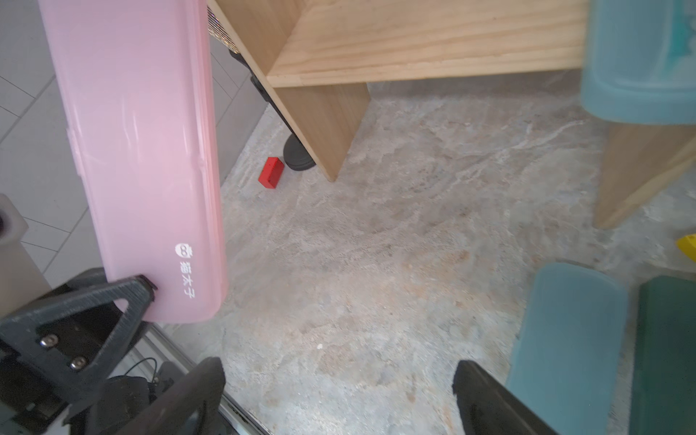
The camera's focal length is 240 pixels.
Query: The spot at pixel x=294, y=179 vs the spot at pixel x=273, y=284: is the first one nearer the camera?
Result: Nope
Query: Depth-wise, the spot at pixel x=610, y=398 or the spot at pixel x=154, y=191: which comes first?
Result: The spot at pixel x=154, y=191
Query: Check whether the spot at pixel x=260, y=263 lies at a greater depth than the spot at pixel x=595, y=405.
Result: Yep
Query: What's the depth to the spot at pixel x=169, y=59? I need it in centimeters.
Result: Approximately 13.6 cm
